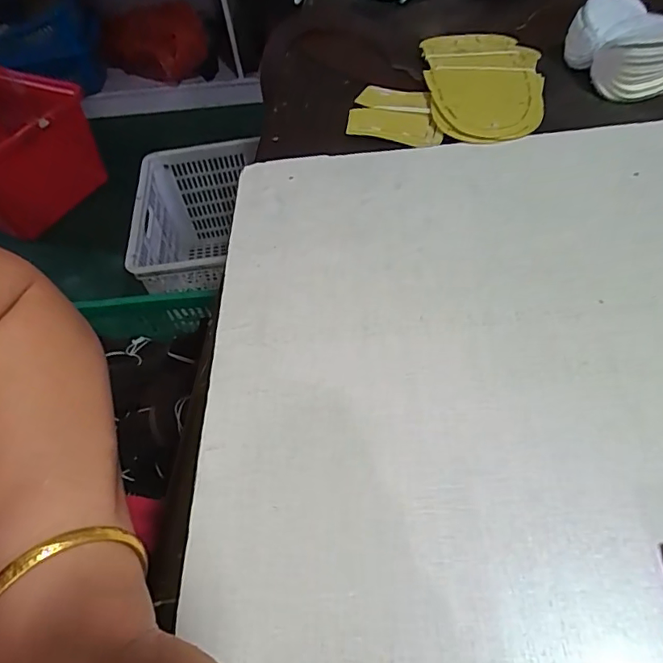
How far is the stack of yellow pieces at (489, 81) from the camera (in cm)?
45.4
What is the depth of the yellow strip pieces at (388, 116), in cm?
43.9
